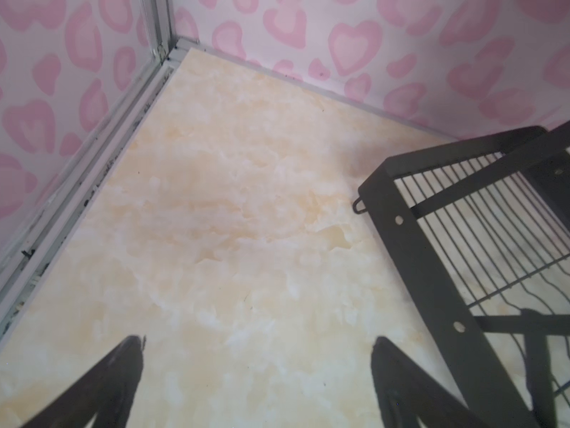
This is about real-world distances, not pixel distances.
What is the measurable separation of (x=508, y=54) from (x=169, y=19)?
1.586 feet

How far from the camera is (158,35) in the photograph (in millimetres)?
359

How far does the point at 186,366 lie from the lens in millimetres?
199

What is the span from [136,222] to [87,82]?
188 mm

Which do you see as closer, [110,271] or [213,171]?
[110,271]

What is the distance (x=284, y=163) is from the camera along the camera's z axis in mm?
318

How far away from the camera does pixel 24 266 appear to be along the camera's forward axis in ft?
0.712

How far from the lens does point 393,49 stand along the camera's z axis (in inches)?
14.38

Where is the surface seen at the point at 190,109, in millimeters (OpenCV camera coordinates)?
(-131, -134, 311)

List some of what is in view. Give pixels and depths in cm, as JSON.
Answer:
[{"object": "rack", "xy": [413, 251], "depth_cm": 25.0}]

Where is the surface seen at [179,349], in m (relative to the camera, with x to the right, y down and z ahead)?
(-0.095, 0.112, 0.202)

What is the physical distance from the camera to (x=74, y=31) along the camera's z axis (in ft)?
0.767

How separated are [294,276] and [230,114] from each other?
0.728 ft

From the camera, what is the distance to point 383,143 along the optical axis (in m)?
0.385

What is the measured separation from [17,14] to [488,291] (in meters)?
0.547

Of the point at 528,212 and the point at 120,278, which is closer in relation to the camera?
the point at 120,278

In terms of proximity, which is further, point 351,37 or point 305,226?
point 351,37

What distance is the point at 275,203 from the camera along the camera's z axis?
0.948 ft
